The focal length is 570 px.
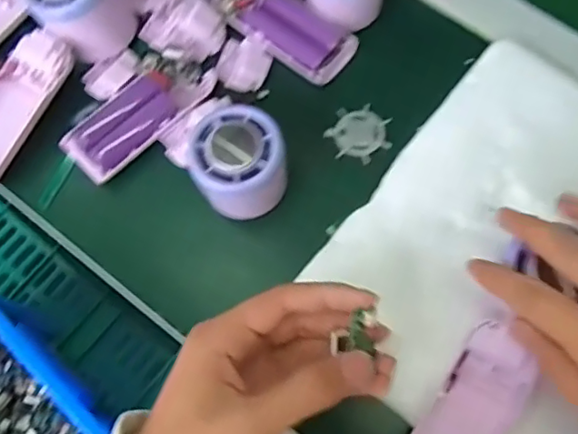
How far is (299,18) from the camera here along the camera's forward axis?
0.41m

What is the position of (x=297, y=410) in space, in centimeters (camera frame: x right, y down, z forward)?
(0.4, 8.7, 26.1)

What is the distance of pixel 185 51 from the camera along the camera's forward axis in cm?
41.0

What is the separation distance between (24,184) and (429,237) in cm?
26.9

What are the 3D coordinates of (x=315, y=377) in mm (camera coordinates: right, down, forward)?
(12, 72, 261)

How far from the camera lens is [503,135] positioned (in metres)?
0.37

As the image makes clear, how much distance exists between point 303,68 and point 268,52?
0.03 m

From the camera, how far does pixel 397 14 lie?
0.41 metres

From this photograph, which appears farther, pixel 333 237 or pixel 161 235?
pixel 161 235

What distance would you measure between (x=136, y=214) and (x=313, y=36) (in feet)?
0.58

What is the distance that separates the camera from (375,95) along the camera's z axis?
40.0cm

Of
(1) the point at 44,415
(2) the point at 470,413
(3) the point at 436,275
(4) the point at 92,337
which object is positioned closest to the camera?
(2) the point at 470,413

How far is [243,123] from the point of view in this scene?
346 mm

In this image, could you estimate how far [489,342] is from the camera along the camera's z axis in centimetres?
30.4

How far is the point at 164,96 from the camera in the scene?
1.310 ft

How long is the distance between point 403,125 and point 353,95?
0.04 meters

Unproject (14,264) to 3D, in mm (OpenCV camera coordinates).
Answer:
(-344, 59, 753)

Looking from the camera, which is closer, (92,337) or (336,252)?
(336,252)

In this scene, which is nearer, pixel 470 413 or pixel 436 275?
pixel 470 413

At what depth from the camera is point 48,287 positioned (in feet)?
2.44

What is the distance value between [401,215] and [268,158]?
9.4 cm

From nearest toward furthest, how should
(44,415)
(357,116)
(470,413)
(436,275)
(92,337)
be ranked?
1. (470,413)
2. (436,275)
3. (357,116)
4. (44,415)
5. (92,337)

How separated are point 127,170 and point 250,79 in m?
0.10
